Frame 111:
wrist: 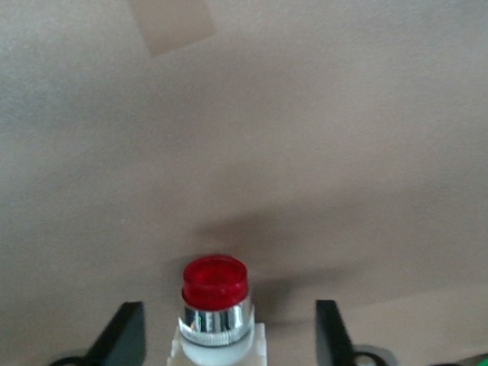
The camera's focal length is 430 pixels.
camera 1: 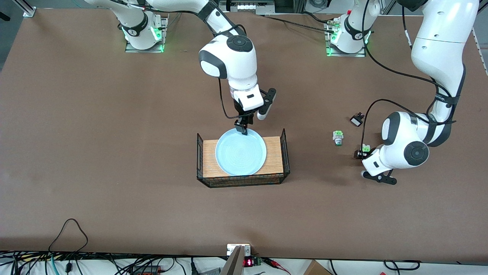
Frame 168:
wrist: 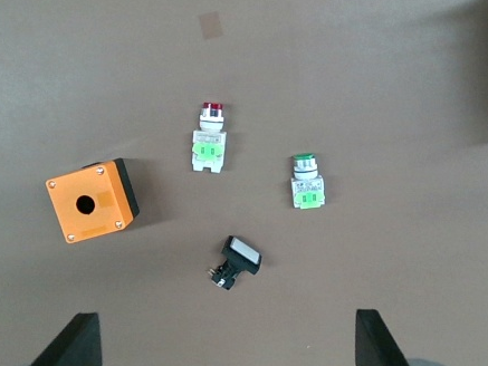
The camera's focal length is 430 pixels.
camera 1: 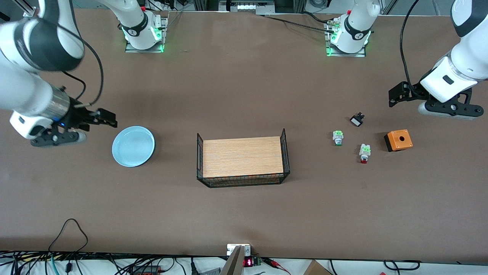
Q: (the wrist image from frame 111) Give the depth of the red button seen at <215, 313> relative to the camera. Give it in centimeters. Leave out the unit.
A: 14.9
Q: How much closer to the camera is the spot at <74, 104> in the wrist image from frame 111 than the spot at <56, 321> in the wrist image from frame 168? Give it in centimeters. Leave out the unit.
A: 44.6
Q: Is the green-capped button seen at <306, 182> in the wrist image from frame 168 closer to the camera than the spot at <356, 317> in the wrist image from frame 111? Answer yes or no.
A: no
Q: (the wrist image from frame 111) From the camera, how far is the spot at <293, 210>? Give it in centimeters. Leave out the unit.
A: 16.1
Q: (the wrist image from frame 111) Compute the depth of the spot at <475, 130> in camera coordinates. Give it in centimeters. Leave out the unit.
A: 14.9
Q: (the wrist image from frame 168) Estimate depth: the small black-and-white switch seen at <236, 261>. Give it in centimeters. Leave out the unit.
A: 53.7
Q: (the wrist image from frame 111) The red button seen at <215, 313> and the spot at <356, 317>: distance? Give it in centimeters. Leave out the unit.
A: 6.4
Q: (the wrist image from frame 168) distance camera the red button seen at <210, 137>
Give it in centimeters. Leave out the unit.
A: 50.9
